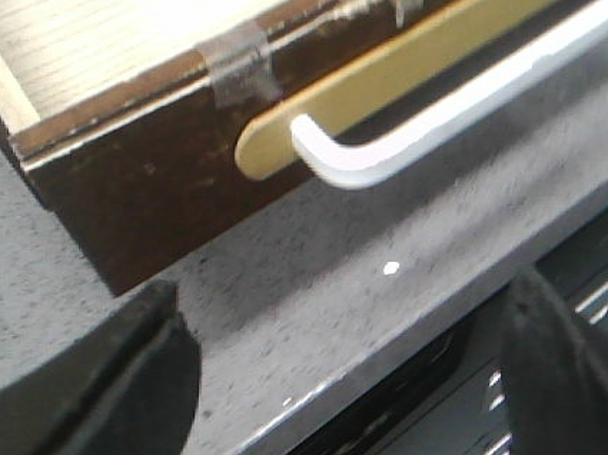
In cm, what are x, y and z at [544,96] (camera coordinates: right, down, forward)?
(14.7, -8.0, 41.6)

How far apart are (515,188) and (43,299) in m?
0.26

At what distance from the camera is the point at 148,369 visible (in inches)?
3.73

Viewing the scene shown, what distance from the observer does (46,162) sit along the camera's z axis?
0.19 meters

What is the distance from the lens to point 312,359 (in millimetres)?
345

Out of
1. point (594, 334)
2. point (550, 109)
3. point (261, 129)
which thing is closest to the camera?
point (594, 334)

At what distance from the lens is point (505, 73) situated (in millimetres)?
233

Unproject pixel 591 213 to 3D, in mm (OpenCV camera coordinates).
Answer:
(166, -8, 397)

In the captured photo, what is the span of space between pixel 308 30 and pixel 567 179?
229 millimetres

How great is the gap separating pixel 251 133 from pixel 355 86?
0.130 feet

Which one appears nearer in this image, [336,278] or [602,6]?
[602,6]

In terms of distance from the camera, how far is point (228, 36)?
7.91 inches

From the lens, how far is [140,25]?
1.040 feet

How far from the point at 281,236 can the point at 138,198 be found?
0.563ft

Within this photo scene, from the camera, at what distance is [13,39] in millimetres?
318

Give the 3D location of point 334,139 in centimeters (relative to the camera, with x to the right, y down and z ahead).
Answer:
(1.1, -3.1, 24.5)

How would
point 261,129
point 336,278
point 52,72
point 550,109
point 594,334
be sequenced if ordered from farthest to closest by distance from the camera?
point 550,109 → point 336,278 → point 52,72 → point 261,129 → point 594,334

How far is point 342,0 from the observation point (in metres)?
0.21

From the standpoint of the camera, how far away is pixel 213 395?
1.122 feet

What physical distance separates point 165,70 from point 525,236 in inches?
9.26

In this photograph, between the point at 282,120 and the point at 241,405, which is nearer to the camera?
the point at 282,120

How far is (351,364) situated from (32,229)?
0.659 ft

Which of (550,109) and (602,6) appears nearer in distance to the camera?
(602,6)
